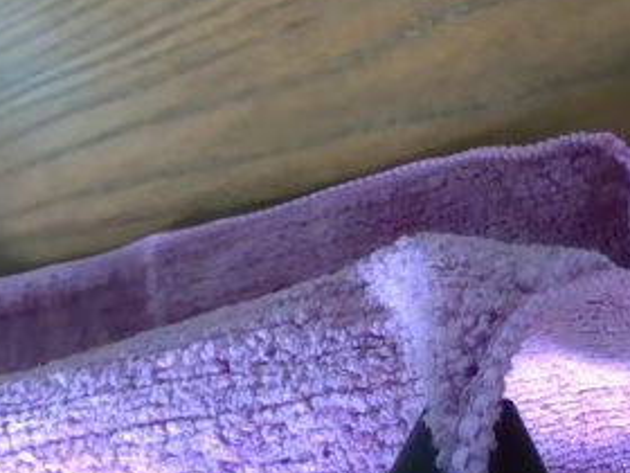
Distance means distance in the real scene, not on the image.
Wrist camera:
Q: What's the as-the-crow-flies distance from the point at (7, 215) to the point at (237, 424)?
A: About 14.8 cm.
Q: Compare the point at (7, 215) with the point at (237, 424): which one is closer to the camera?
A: The point at (237, 424).
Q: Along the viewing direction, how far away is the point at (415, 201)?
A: About 18.3 cm.
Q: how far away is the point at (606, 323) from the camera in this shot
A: About 12.8 cm.
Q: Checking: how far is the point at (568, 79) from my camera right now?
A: About 16.4 cm.
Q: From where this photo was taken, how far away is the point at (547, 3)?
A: About 16.7 cm.
